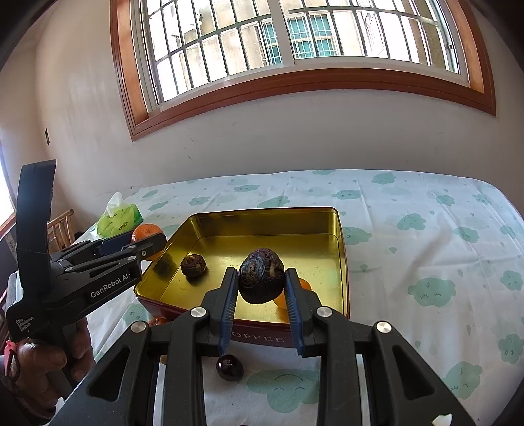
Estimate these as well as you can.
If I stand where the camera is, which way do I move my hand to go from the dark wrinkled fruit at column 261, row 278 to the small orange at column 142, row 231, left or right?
left
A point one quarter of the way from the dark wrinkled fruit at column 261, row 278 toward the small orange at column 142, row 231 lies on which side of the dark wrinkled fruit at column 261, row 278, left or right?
left
